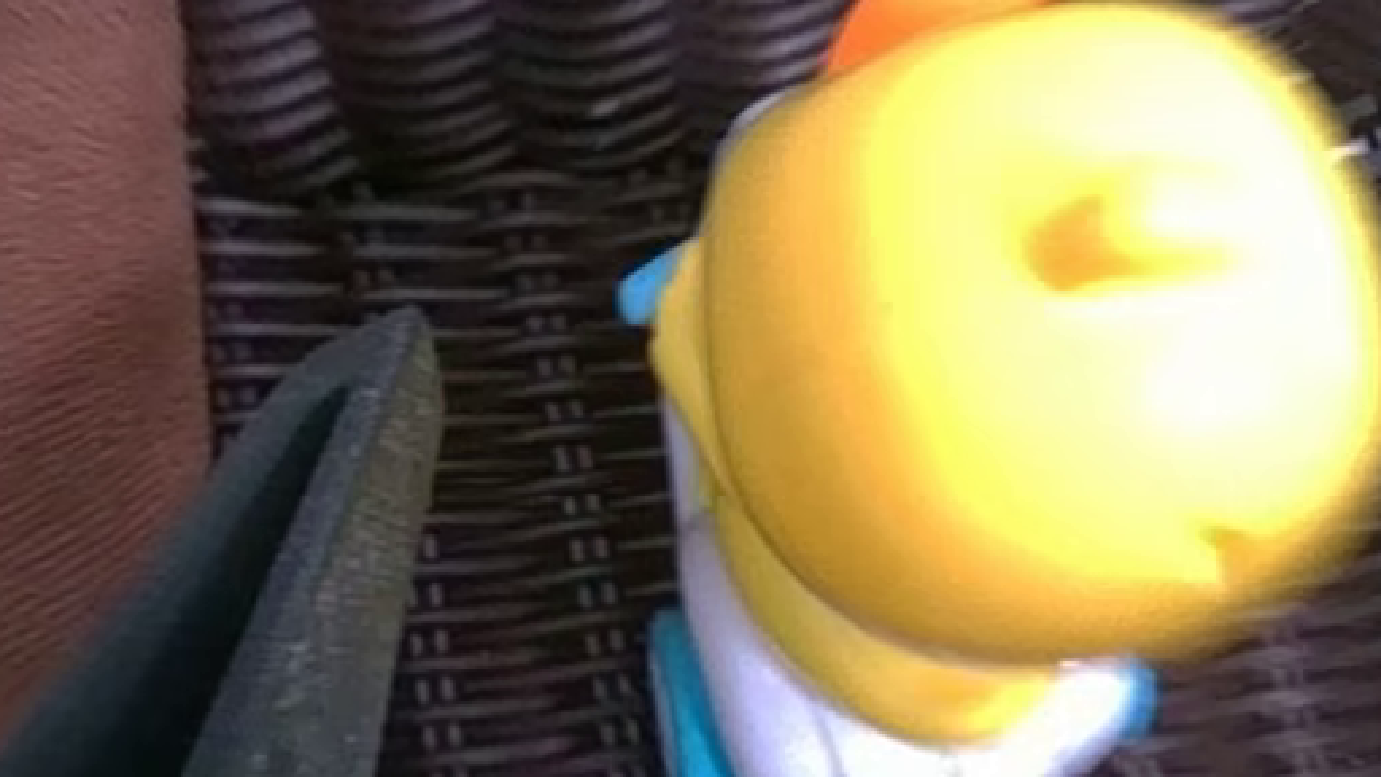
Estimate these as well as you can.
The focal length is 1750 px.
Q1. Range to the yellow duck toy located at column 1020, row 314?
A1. Depth: 115mm.

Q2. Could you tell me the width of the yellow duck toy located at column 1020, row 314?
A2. I'd put it at 54mm.

